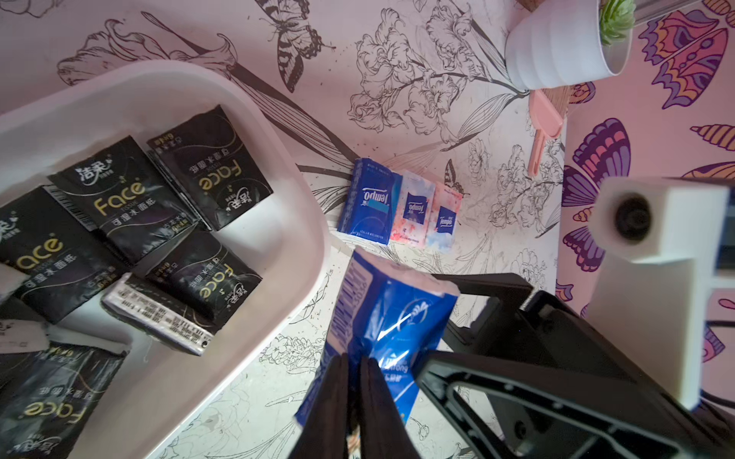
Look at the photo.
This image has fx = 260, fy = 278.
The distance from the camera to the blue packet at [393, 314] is 0.090 meters.
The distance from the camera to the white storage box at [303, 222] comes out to 0.208 meters.
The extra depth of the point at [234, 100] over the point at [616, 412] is 0.071 meters.
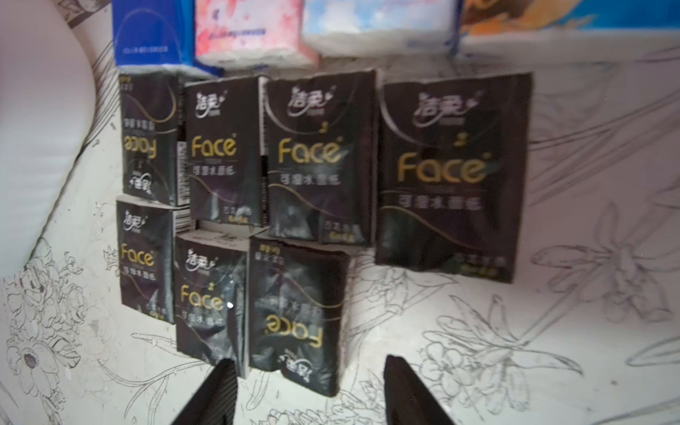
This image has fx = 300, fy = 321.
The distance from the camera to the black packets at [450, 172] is 0.102 meters.
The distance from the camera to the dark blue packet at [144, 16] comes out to 0.126 meters.
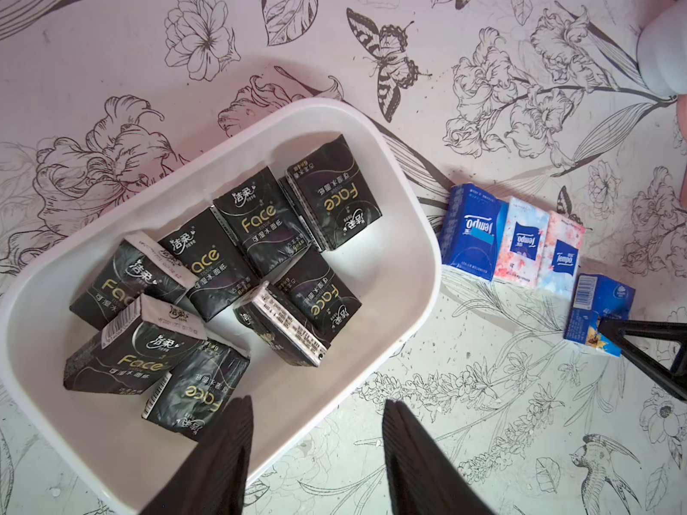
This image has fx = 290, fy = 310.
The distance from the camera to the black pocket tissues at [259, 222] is 0.203 meters.
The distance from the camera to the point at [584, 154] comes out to 0.354 meters.
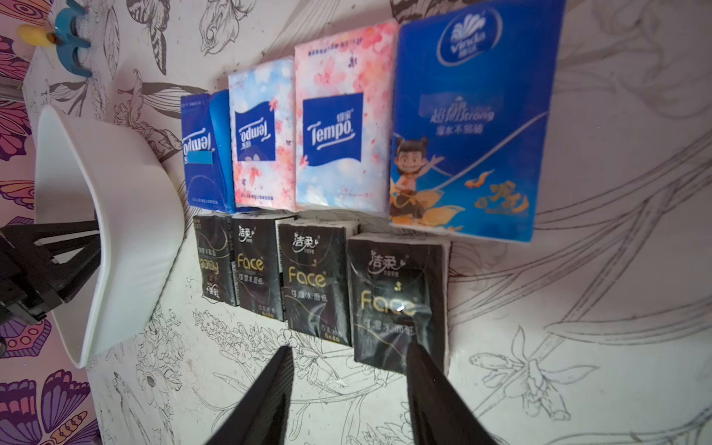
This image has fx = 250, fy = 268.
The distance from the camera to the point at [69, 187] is 0.273 meters.
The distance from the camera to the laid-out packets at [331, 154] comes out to 0.118 meters.
